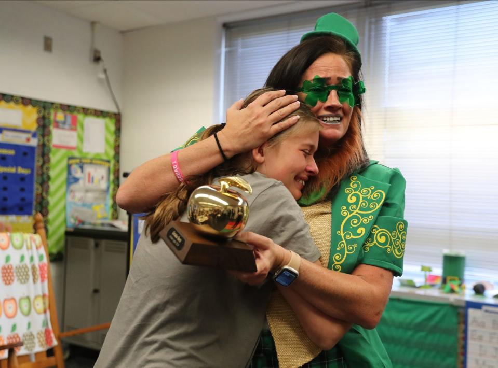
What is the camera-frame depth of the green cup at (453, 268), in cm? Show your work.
Opposite edges: (444, 252), (444, 283)
Physical size parallel to the image plane ≈ 21.1 cm
Size in pixels = 283 - 252 = 31 px
Focal length ≈ 500 px
Depth = focal length × physical size / size in pixels = 500 × 21.1 / 31 = 340.3 cm
